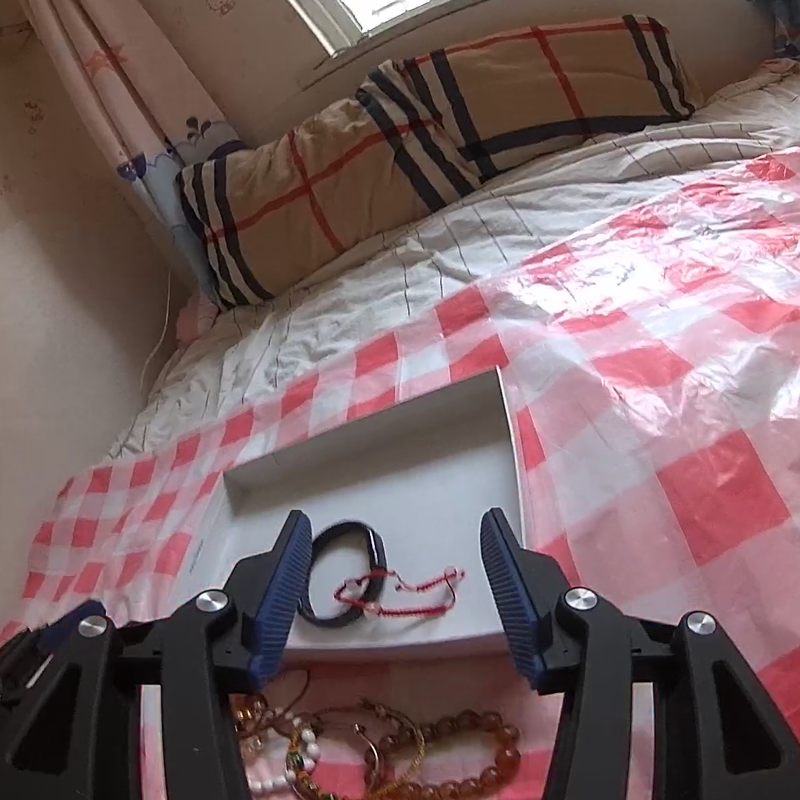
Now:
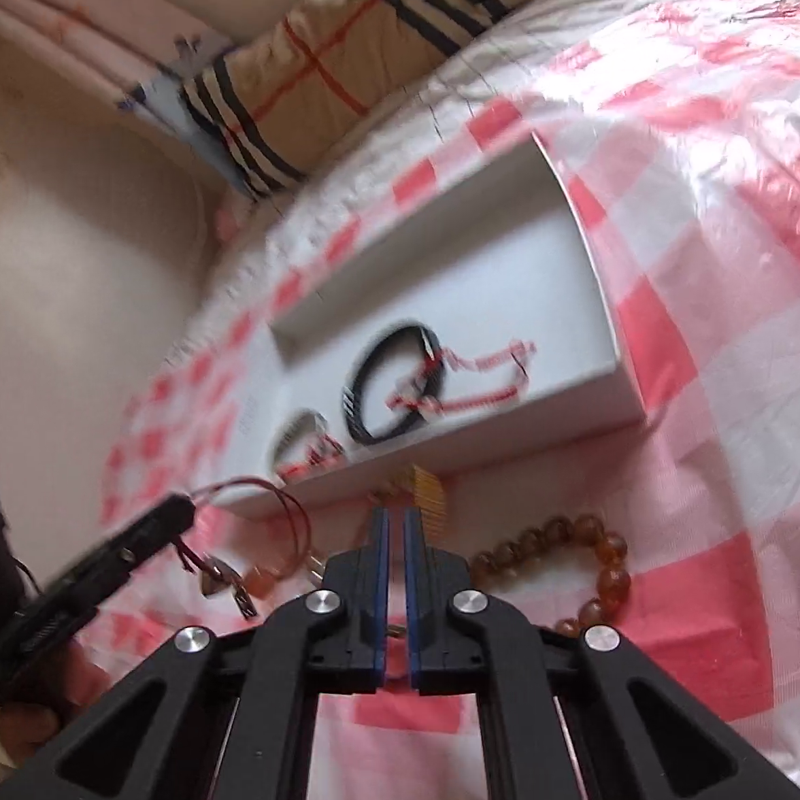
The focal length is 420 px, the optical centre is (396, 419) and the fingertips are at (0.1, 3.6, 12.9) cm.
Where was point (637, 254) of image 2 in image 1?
[563, 511]
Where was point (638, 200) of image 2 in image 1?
[574, 457]
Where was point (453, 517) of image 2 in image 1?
[384, 698]
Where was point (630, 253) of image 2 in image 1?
[557, 507]
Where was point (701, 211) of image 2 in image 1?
[623, 487]
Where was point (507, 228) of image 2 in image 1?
[457, 448]
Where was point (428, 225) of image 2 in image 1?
[385, 425]
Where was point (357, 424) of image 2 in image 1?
[304, 602]
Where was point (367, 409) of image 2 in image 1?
[314, 589]
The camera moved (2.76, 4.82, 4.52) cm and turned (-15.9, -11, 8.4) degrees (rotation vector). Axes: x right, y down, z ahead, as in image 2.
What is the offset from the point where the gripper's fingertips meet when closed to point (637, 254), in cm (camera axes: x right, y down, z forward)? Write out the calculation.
In image 1: (563, 511)
Lens distortion: too large to triangulate
Depth ≈ 15.2 cm
Right of the camera ≈ 10.6 cm
Down from the camera ≈ -7.2 cm
From the fingertips = (right, down, depth) − fingertips = (10.6, -7.2, 15.2) − (0.1, 3.6, 12.9) = (10.5, -10.8, 2.3) cm
Between the fingers? no
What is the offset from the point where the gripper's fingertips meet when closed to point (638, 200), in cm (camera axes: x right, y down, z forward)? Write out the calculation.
In image 1: (574, 457)
Lens distortion: too large to triangulate
Depth ≈ 15.6 cm
Right of the camera ≈ 11.6 cm
Down from the camera ≈ -10.5 cm
From the fingertips = (right, down, depth) − fingertips = (11.6, -10.5, 15.6) − (0.1, 3.6, 12.9) = (11.5, -14.1, 2.7) cm
Between the fingers? no
